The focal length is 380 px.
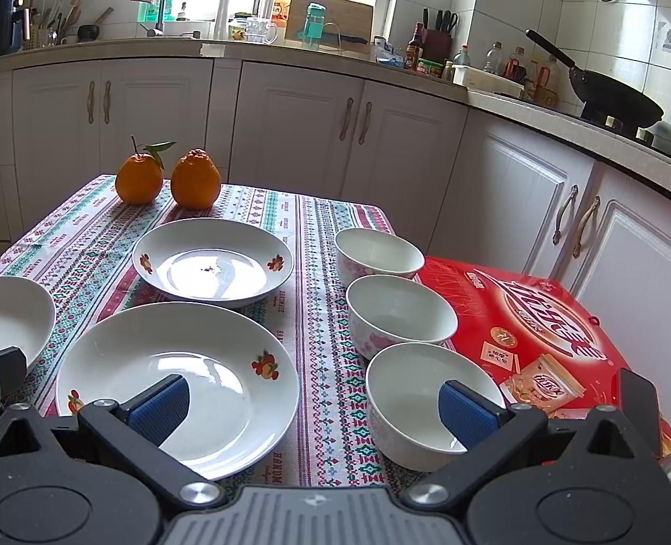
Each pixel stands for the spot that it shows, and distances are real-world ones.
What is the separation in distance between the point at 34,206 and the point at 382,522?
1.57 m

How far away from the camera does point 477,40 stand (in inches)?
50.16

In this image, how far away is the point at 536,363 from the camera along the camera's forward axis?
0.43m

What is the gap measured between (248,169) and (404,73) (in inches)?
23.14

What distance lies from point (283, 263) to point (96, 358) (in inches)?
9.28

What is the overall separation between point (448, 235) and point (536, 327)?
2.780 ft

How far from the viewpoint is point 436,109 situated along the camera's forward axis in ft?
3.90

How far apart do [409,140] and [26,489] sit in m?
1.32

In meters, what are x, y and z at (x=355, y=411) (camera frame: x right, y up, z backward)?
(0.017, -0.114, -0.305)

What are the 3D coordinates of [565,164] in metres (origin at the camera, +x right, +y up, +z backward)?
(0.526, 0.250, -0.750)

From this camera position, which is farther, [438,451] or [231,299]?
[231,299]

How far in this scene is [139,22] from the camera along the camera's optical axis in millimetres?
1238

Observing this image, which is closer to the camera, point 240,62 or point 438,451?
point 438,451

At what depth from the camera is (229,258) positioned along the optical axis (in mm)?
470

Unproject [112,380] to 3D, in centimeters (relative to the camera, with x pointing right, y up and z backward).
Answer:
(-17.6, -8.4, -26.3)

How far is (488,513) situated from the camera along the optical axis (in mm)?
49

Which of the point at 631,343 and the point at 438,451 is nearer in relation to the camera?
the point at 438,451

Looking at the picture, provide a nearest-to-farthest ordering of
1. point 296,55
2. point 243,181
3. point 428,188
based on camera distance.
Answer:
point 296,55, point 243,181, point 428,188

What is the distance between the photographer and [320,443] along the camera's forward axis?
27.0cm

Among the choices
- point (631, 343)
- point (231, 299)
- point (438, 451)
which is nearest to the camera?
point (438, 451)

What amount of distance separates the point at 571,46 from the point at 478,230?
3.341ft

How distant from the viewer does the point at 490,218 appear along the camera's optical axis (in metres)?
1.07

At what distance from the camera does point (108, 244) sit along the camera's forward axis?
17.45 inches
